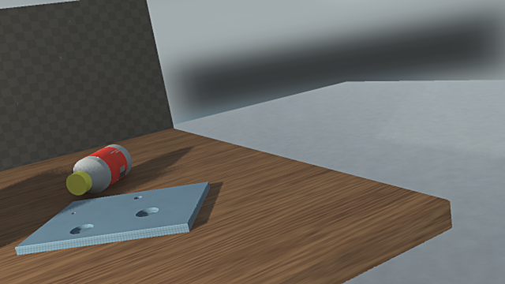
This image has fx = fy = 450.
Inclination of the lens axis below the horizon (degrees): 12
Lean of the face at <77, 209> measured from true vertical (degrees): 89
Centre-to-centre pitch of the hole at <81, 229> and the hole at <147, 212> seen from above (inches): 3
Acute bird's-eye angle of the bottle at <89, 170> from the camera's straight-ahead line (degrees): 13
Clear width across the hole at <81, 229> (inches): 1
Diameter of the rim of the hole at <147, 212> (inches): 1
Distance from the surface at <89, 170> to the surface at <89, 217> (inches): 5
